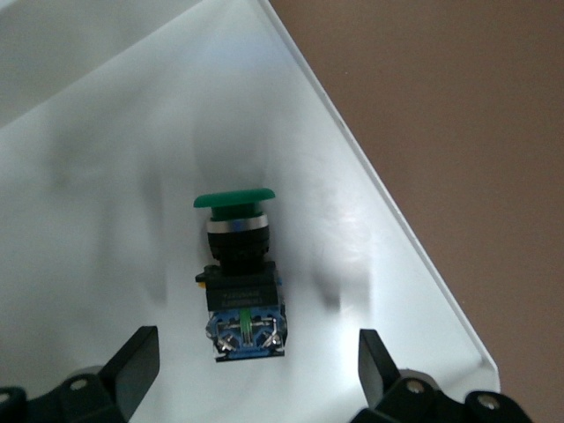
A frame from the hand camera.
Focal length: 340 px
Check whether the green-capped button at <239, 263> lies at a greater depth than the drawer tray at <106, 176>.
Nope.

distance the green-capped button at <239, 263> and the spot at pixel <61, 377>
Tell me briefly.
My estimate is 13cm.

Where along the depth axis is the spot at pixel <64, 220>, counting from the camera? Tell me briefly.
Its depth is about 19cm.

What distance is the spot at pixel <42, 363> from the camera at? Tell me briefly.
The depth is 19cm.

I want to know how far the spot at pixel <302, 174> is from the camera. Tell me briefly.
Somewhere near 19cm.

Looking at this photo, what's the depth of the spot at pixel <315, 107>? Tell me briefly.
Somewhere near 19cm.

